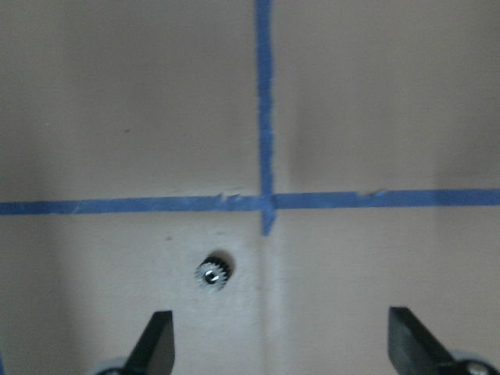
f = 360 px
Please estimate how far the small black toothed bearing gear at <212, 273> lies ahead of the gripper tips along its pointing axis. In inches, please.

~4.3 in.

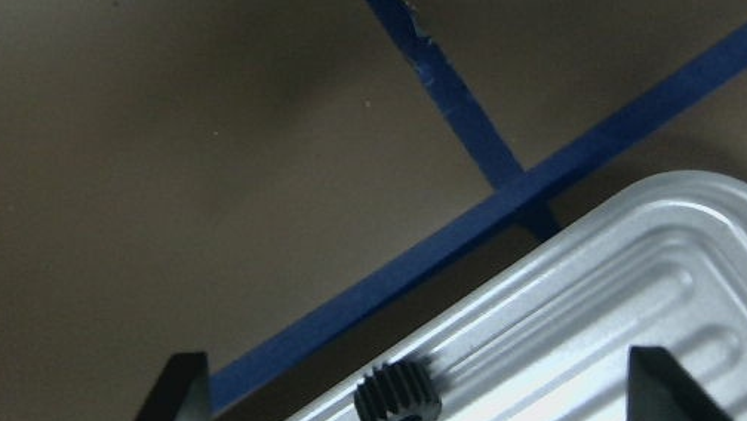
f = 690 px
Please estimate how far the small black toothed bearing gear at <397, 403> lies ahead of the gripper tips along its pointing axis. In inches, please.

~0.7 in.

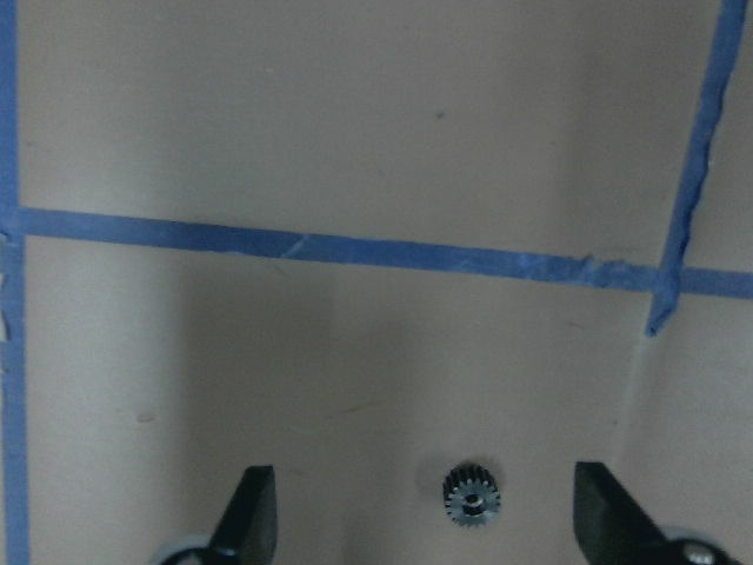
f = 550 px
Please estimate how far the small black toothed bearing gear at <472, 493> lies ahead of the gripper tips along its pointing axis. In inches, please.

~1.9 in.

